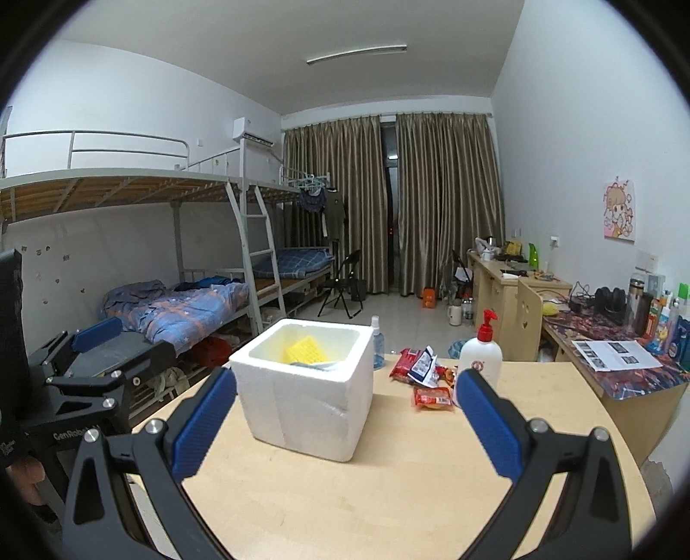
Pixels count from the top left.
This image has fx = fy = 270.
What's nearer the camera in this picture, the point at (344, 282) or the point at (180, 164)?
the point at (180, 164)

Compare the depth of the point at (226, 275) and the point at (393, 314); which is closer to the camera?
the point at (226, 275)

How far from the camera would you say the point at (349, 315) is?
around 10 feet

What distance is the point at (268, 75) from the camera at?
around 8 feet

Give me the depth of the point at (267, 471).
around 1 foot

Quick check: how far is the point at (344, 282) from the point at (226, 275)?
around 5 feet

